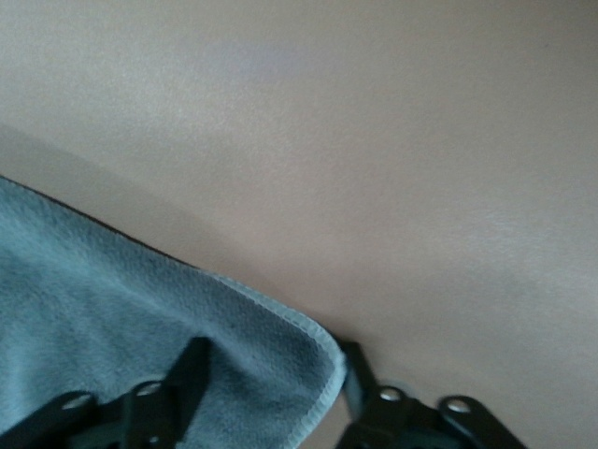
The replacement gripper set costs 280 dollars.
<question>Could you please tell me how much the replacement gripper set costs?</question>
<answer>The replacement gripper set costs 280 dollars.</answer>
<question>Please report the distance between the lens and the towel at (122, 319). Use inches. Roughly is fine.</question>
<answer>6</answer>
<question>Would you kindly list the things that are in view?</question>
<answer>In view are a blue-grey cloth, a smooth beige surface and two black gripper fingers with metal screws.</answer>
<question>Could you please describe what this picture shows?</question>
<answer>A blue-grey cloth with a stitched edge lies on a plain beige surface, with the black fingers of a gripper at the bottom of the view.</answer>
